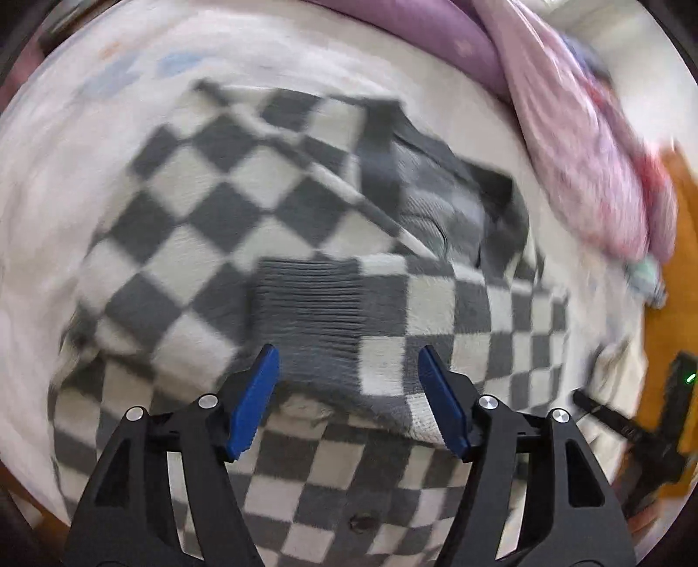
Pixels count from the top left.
Of the grey-and-white checkered knit garment at pixel (244,227) and the surface at (529,83), the one farther from the camera is the surface at (529,83).
From the camera, the surface at (371,100) is more distant than the surface at (400,497) by 52 mm.
Comparing the surface at (244,76) and the surface at (159,176), the smaller distance from the camera belongs to the surface at (159,176).
Looking through the camera, the surface at (439,140) is about 295 mm away.
The distance separating the surface at (159,176) and the grey-and-white checkered knit garment at pixel (244,227) is roughly 96 mm.
The depth at the surface at (347,447) is 203 mm.
The Euclidean distance from the surface at (400,497) to the surface at (529,83) measures 672 mm.
